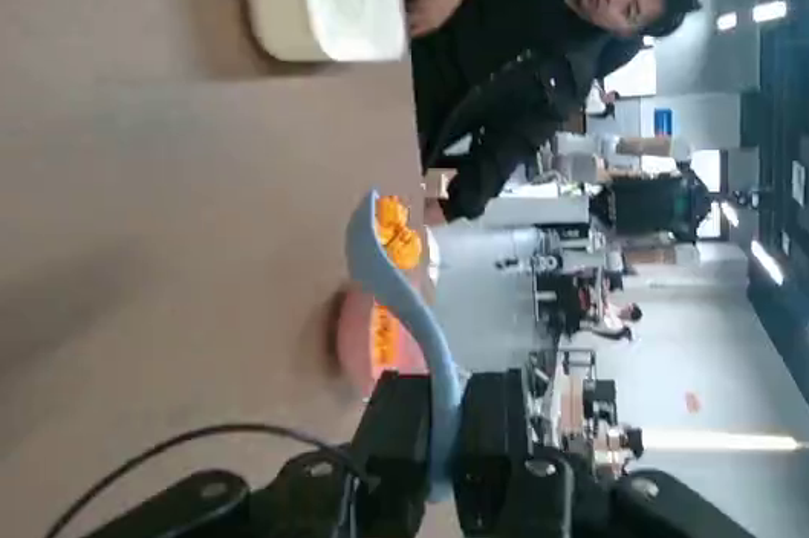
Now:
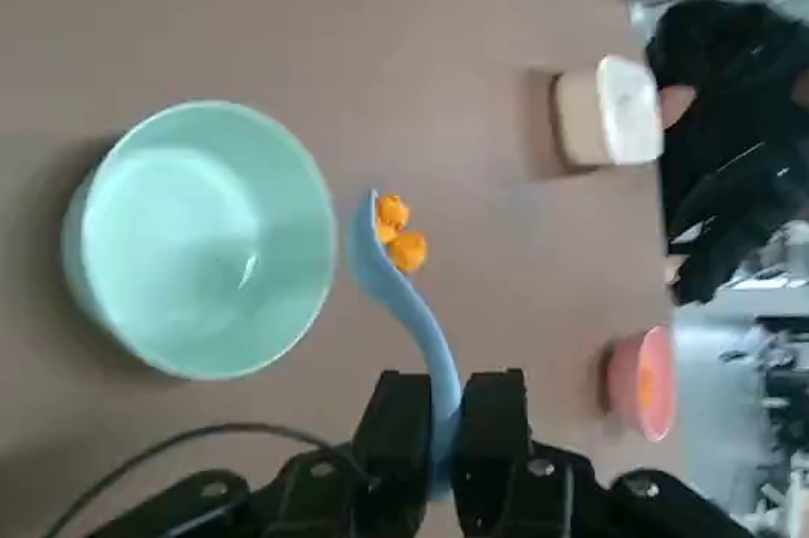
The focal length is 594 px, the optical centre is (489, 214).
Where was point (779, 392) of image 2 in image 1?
[548, 286]
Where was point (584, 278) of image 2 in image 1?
[301, 213]
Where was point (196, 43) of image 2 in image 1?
out of view
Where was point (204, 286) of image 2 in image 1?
out of view
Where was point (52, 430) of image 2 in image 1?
out of view
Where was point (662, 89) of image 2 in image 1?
out of view
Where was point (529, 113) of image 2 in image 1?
out of view
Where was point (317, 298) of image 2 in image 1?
out of view
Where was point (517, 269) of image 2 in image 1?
[170, 213]
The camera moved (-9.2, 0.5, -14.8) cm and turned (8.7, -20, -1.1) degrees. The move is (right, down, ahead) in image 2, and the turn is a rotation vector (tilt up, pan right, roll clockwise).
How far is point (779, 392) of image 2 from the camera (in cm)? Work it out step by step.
In image 1: (548, 286)
Lens distortion: small
Corrected for the turn = (548, 286) rotated by (-8.7, 20, 1.1) degrees = (778, 397)
Parallax in y = 397 - 392 = 5 px, too small to triangulate
Depth ≈ 677.2 cm
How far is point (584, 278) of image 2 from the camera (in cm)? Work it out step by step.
In image 1: (301, 213)
Lens distortion: small
Corrected for the turn = (301, 213) rotated by (-8.7, 20, 1.1) degrees = (513, 301)
Parallax in x = 513 - 584 = -71 px
Pixels from centre = 513 - 489 = 24 px
Depth = (focal length · move right - pixels from centre · move ahead) / parallax = (594 · (-9.2) - 24 · (-14.8)) / (-71) = (-5464.8 - (-355.2)) / (-71) = -5109.6 / (-71) = 72.0 cm
